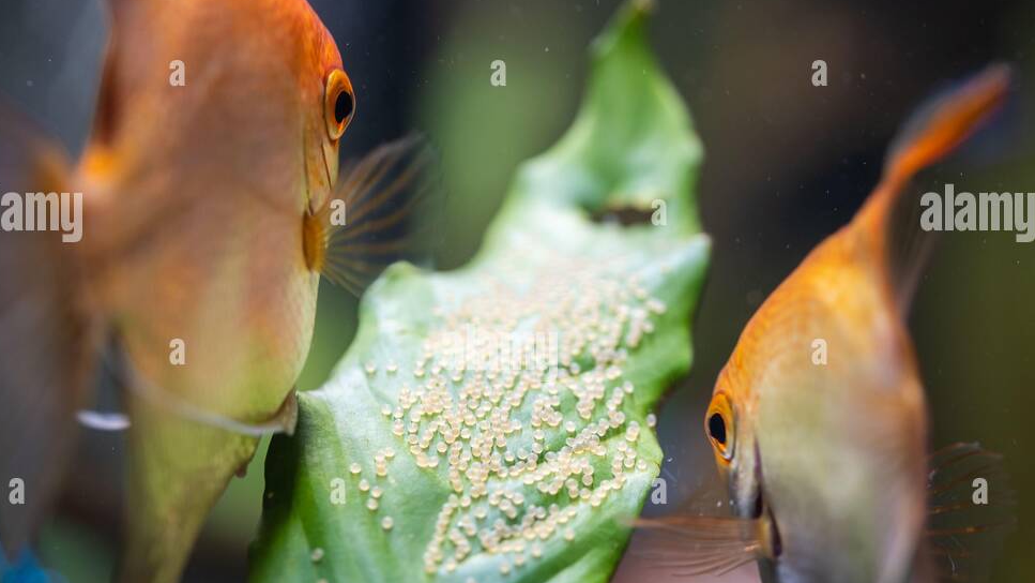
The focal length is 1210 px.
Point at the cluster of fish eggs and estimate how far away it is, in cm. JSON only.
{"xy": [517, 415], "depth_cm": 14.7}
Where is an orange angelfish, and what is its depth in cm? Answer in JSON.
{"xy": [852, 463], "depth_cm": 12.6}
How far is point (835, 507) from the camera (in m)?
0.13
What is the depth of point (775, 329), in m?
0.13
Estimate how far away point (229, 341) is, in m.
0.13
